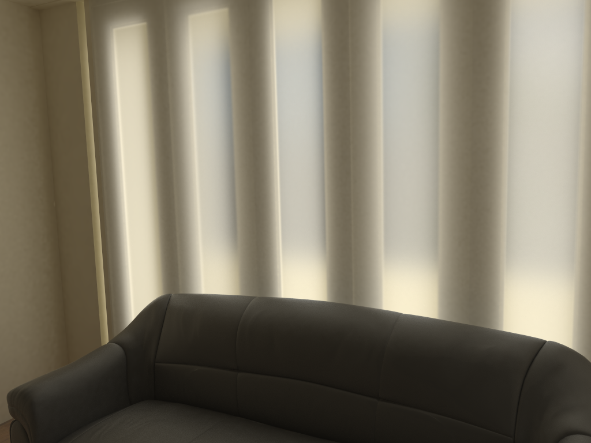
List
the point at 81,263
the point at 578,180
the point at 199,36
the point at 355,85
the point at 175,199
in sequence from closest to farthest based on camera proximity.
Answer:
1. the point at 578,180
2. the point at 355,85
3. the point at 199,36
4. the point at 175,199
5. the point at 81,263

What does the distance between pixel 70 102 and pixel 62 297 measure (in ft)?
4.36

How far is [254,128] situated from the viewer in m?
2.66

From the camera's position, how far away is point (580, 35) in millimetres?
1946

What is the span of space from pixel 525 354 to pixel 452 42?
1.29 meters

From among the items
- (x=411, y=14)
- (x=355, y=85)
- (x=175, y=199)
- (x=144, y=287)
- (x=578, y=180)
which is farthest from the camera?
(x=144, y=287)

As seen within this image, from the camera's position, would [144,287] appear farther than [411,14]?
Yes

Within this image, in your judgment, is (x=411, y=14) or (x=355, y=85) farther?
(x=355, y=85)

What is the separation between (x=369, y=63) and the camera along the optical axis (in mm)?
2339

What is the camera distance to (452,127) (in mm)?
2201

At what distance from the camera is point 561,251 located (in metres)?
2.06

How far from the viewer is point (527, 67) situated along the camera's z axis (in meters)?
2.04

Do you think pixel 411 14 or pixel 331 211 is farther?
pixel 331 211

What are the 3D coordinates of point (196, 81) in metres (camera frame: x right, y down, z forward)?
(-0.54, -0.77, 2.80)

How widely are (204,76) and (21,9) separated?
4.67 ft

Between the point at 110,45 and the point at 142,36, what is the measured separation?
0.86 feet

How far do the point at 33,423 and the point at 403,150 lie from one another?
77.5 inches

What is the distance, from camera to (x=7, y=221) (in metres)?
3.19

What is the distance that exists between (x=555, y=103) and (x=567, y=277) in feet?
2.29

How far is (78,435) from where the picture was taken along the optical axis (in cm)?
218

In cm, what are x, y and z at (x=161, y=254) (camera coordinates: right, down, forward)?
(-80, 19, 306)

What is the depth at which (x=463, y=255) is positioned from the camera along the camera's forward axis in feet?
7.36

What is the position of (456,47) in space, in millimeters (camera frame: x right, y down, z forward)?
(679, -735, 2156)
